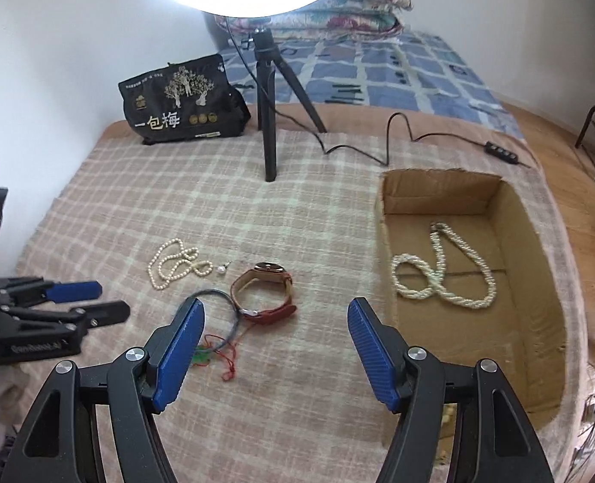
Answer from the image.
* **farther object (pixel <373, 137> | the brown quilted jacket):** Not in the image.
* **pixel <276, 48> / the black tripod located at <267, 90> distance (centimetres):** 5.8
* **Distance (pixel <233, 263>, the brown-strap watch located at <267, 298>) (centimetres):** 5.5
* **more distant of pixel <481, 173> / the black printed bag:** black printed bag
